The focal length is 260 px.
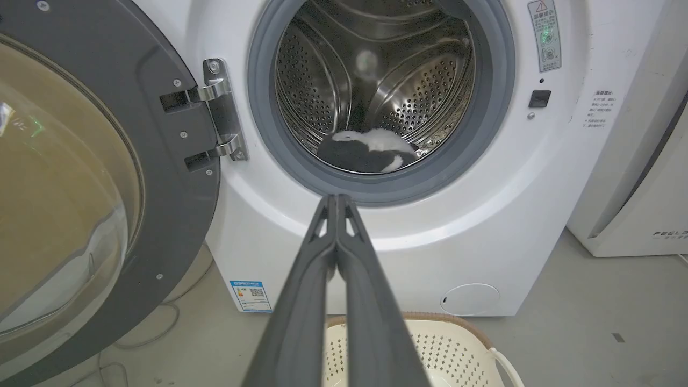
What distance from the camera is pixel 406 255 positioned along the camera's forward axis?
1.510 ft

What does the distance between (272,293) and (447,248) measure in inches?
14.28

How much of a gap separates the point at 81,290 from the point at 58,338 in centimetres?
5.7

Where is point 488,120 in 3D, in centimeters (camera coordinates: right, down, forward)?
(19.7, -8.8, 34.6)

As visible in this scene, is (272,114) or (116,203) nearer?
(116,203)

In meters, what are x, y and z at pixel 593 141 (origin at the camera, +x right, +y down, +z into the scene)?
(0.333, -0.060, 0.331)

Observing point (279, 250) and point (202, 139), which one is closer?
point (202, 139)

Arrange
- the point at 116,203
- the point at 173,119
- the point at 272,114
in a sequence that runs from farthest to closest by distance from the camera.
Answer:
the point at 272,114 > the point at 173,119 > the point at 116,203

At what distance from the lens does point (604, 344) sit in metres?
0.504

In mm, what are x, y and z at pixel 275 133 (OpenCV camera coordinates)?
(-93, -76, 378)

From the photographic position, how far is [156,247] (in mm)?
330

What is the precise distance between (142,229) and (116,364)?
0.471 meters

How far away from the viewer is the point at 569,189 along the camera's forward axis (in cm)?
37.1

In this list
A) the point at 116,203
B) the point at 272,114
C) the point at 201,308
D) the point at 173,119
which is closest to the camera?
the point at 116,203

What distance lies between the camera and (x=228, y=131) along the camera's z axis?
0.375 m

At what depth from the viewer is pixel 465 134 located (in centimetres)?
38.7

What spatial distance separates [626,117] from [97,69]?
93.6 centimetres

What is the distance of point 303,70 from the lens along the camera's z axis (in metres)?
0.706

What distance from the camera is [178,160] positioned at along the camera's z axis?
1.027ft

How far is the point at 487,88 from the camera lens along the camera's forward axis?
33.8cm

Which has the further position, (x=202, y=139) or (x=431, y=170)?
(x=431, y=170)

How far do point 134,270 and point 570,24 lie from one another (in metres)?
0.586

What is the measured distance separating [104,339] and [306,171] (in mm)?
344
